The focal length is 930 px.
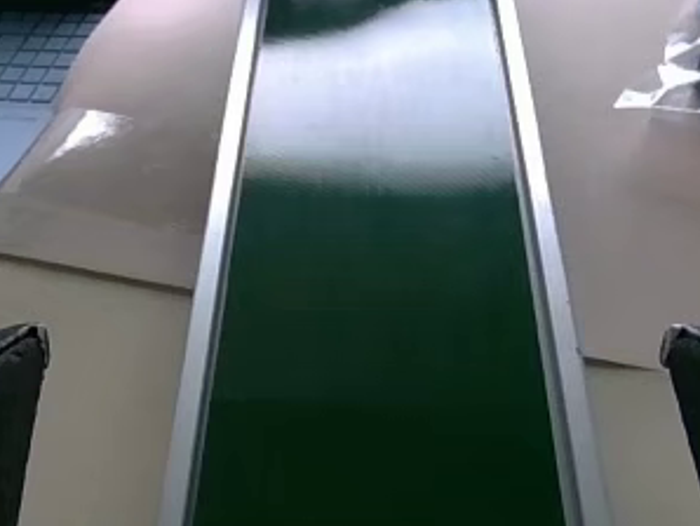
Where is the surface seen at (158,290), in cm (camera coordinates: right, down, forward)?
(-6.0, 0.9, 28.6)

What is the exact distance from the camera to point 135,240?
0.30 meters

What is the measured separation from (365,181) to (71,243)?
0.11 meters

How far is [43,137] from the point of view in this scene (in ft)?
1.20

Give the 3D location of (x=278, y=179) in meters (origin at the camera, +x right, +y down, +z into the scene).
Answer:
(-0.021, -0.023, 0.263)

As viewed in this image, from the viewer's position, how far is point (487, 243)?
23.7 centimetres

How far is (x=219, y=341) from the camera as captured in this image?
0.22m

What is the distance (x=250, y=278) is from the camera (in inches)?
9.13

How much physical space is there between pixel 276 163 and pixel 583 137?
13.7 cm

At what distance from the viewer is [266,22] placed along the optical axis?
33.6 centimetres

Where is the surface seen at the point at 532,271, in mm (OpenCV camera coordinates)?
(44, 2, 229)

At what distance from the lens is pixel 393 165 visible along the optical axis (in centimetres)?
26.4

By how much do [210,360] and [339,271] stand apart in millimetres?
41

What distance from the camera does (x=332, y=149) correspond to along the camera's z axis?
273mm

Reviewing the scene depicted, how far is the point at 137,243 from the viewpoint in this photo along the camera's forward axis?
0.30 meters
